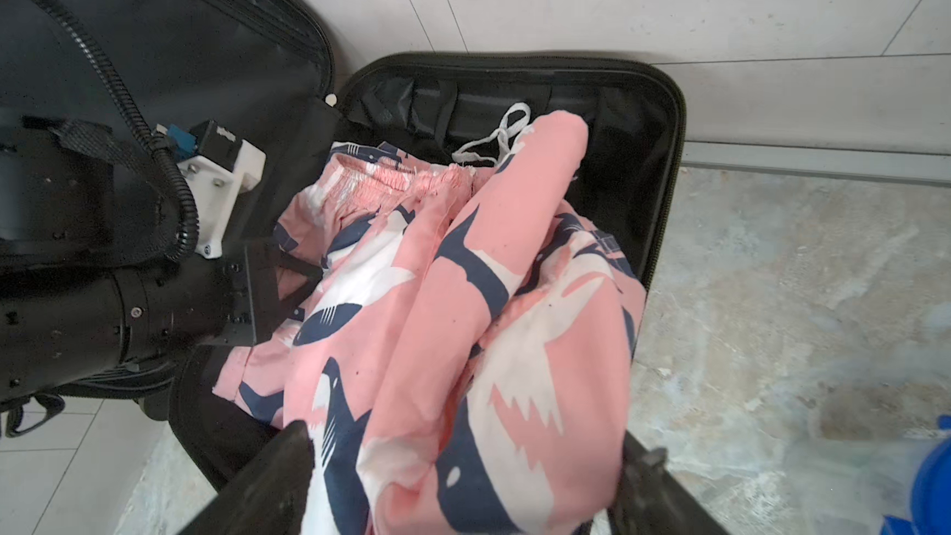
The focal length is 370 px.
From the camera's view, which of left or right makes the statement 'the luggage at x=218, y=48 lies to the ___ of the looped white drawstring at x=504, y=133' untrue?
right
If the looped white drawstring at x=504, y=133 were turned to face away from the luggage at x=218, y=48, which way would it face in the image, right or left?
right
